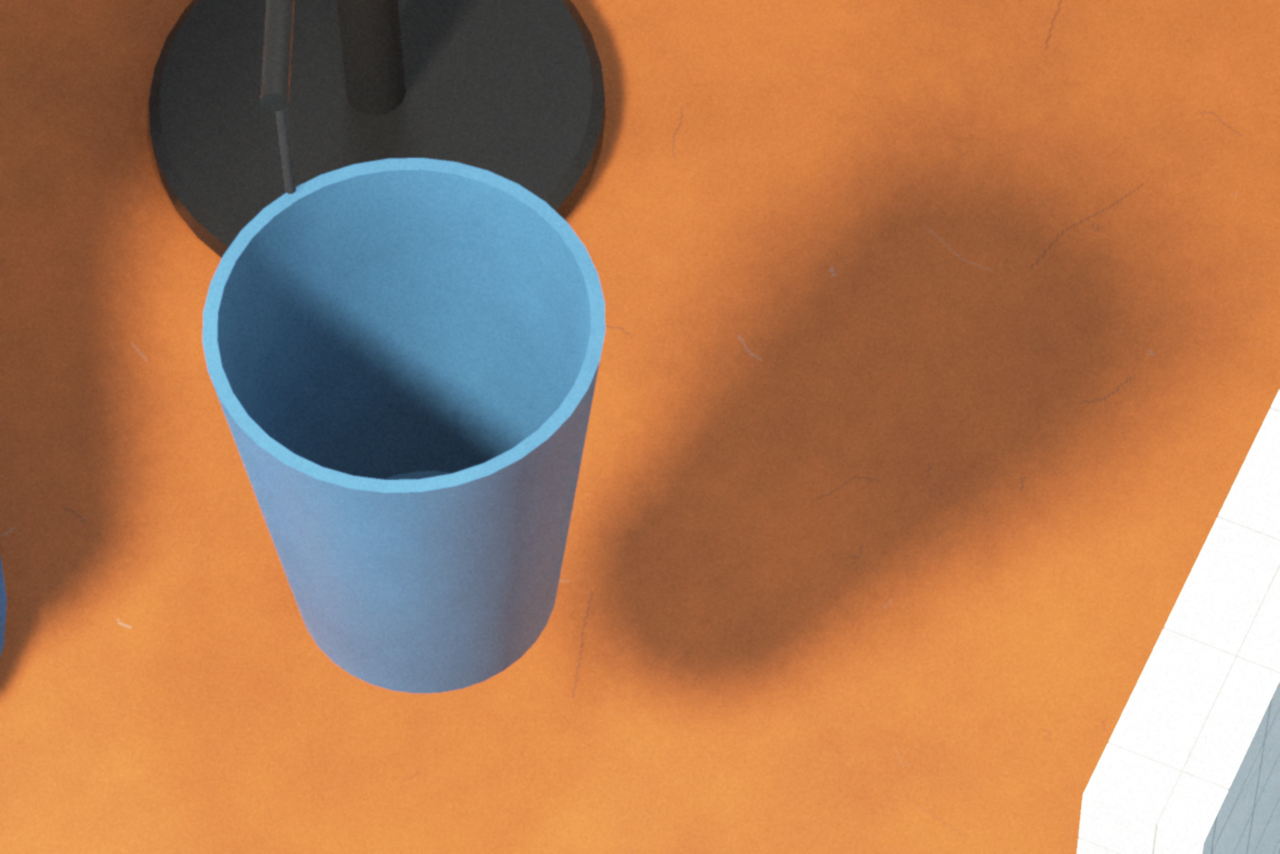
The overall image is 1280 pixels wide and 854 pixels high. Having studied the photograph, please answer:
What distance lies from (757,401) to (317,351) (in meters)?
0.225

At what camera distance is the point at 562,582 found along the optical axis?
1.333 metres

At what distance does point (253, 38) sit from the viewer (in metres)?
1.408

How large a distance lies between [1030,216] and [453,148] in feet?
0.484

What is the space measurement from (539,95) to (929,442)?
0.454 feet

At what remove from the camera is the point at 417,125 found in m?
1.392

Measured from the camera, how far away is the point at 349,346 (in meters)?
1.163

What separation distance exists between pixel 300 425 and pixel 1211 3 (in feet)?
1.176

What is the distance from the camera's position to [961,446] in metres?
1.353

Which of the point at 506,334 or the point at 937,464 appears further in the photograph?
the point at 937,464

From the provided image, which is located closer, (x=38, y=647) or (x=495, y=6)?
(x=38, y=647)

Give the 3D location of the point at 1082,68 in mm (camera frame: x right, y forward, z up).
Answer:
(115, 1416, 93)

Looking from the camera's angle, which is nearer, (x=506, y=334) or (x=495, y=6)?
(x=506, y=334)

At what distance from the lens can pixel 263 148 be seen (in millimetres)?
1389

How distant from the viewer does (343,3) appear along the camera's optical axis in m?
1.358

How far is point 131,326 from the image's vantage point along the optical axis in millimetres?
1377

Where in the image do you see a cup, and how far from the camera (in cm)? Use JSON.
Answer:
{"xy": [408, 382], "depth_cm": 117.8}

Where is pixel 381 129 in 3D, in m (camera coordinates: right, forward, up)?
(-0.066, 1.391, 0.076)
